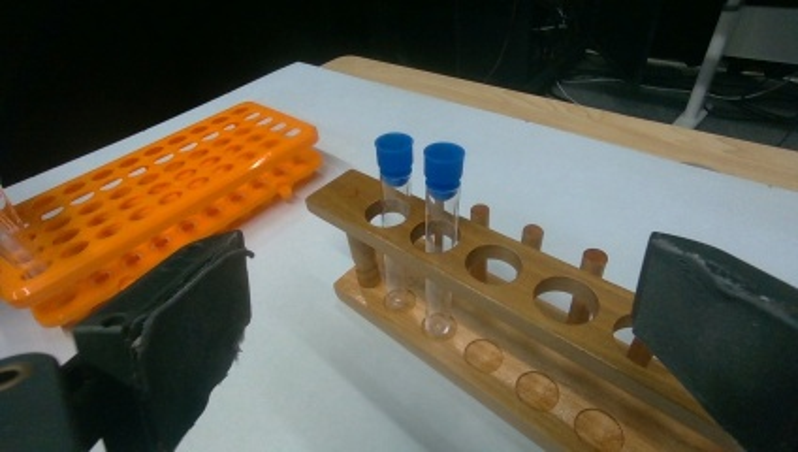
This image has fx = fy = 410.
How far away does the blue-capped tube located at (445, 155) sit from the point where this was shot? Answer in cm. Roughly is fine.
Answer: 16
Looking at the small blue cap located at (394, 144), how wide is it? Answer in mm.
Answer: 14
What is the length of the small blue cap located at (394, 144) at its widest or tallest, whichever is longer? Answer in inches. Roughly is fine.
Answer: 1
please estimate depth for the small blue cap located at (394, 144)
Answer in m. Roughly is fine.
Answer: 0.17
